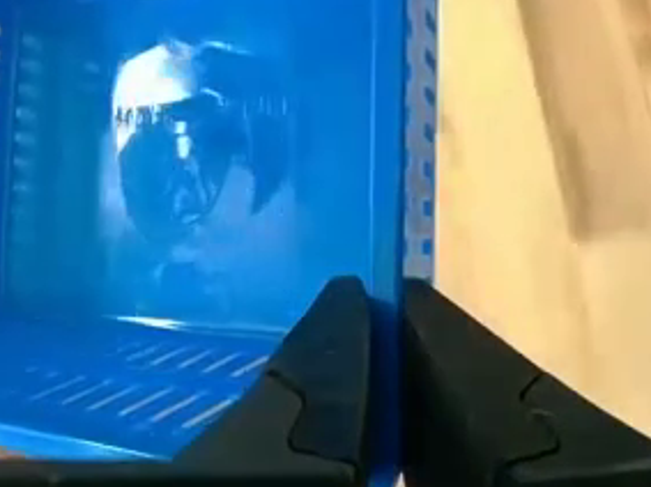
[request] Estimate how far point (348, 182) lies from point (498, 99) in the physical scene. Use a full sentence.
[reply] In the real scene, point (498, 99) and point (348, 182) are separated by 6.7 in, point to point.
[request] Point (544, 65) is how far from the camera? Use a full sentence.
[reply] The range from the camera to point (544, 65) is 13.0 in.
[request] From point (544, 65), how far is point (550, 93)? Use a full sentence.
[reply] The real-world distance between point (544, 65) and point (550, 93) is approximately 0.6 in.
